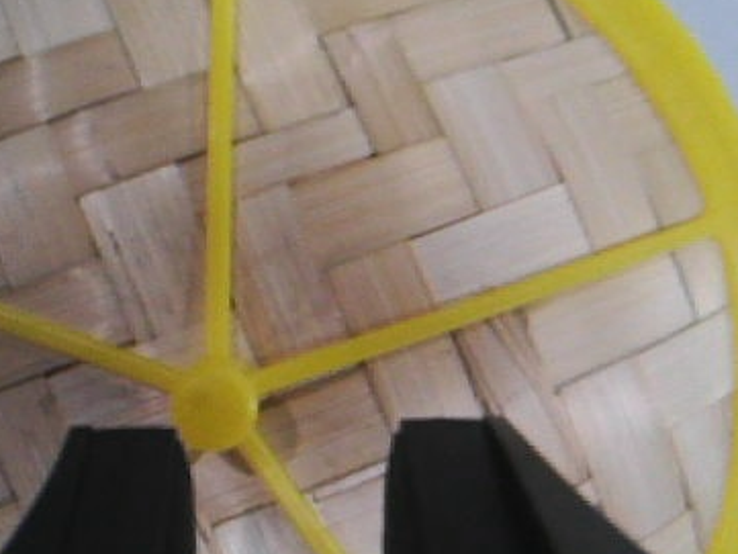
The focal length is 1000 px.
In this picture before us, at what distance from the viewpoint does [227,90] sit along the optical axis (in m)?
0.170

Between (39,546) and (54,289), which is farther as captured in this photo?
(54,289)

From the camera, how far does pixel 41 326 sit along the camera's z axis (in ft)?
0.535

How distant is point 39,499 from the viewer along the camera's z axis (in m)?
0.095

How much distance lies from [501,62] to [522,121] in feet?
0.038

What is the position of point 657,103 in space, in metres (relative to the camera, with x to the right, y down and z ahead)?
(0.054, -0.033, 0.194)

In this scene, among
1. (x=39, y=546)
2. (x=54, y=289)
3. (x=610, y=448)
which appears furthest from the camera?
(x=610, y=448)

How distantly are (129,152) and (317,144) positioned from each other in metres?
0.032

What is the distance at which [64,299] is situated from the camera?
164 millimetres

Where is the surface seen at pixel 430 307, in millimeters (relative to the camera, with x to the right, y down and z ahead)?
(10, 5, 174)

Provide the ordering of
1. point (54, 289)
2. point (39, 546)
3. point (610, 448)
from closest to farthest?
1. point (39, 546)
2. point (54, 289)
3. point (610, 448)

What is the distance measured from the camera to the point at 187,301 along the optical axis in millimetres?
165

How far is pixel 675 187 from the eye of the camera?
0.194 metres

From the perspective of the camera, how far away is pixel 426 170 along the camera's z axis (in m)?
0.177

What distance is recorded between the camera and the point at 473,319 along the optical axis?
17.6cm

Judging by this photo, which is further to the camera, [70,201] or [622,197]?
[622,197]

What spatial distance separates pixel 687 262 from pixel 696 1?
6.2 centimetres

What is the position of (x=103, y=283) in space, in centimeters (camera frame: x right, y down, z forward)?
(-4.4, 0.1, 16.4)

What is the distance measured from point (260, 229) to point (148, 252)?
19 millimetres

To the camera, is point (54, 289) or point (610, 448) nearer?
point (54, 289)

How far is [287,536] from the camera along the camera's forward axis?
17.0 cm

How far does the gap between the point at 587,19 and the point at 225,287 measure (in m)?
0.086
